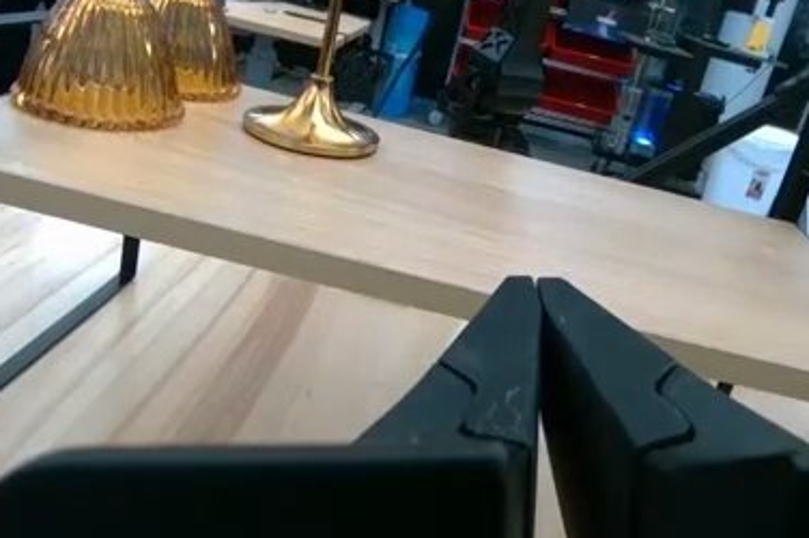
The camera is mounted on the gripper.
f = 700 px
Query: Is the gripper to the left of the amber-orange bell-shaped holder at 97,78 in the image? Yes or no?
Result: no
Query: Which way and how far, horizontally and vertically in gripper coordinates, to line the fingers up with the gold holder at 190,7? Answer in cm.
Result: left: 15.6 cm, up: 2.4 cm
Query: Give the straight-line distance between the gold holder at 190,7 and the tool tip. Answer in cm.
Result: 31.2 cm
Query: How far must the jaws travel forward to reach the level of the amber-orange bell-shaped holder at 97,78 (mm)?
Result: 187 mm
